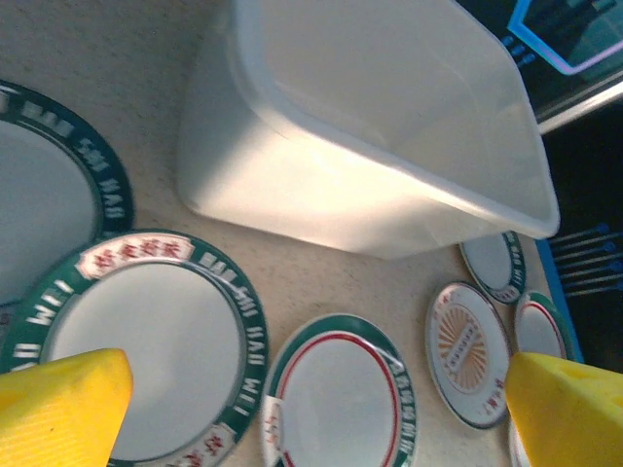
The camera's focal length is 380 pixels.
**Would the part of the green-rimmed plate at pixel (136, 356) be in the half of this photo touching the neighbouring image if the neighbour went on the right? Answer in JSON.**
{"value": "no"}

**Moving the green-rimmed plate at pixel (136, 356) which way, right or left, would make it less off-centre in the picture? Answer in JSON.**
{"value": "right"}

